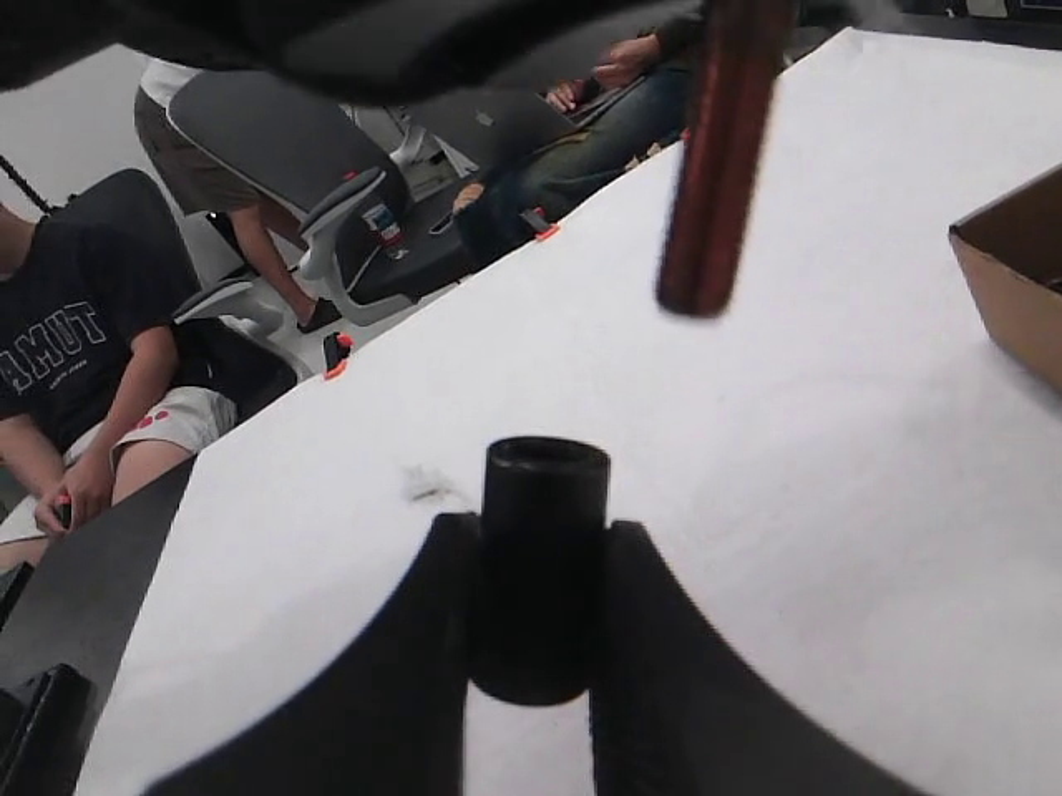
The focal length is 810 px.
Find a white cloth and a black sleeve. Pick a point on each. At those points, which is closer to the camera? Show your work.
White cloth: pixel (838, 465), depth ≈ 28.0 cm
Black sleeve: pixel (120, 266), depth ≈ 156.6 cm
Compare the depths: 28.0 < 156.6
Closer: white cloth
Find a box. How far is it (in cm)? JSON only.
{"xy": [1008, 244], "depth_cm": 27.8}
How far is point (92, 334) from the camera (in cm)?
156.0
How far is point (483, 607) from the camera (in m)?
0.12
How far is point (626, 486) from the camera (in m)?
0.34
